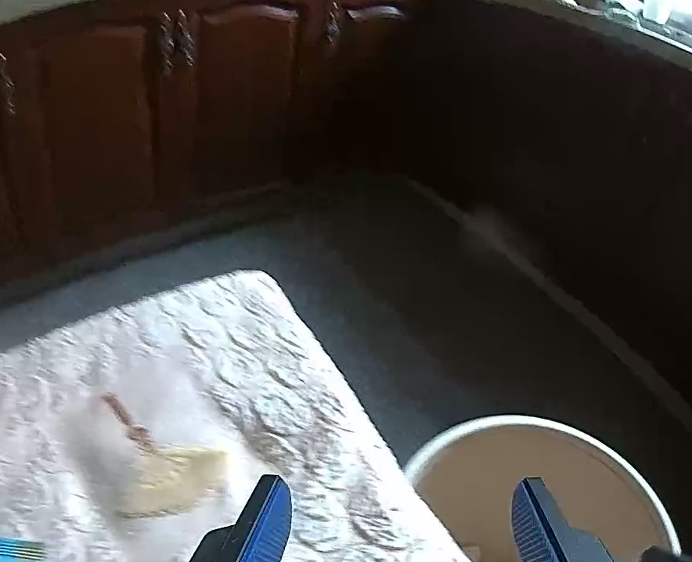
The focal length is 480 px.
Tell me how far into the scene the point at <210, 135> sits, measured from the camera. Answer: Around 1242 mm.
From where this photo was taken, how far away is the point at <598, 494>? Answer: Approximately 384 mm.
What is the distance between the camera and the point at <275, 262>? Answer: 1356 mm from the camera.
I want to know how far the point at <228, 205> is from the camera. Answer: 1406 mm from the camera.
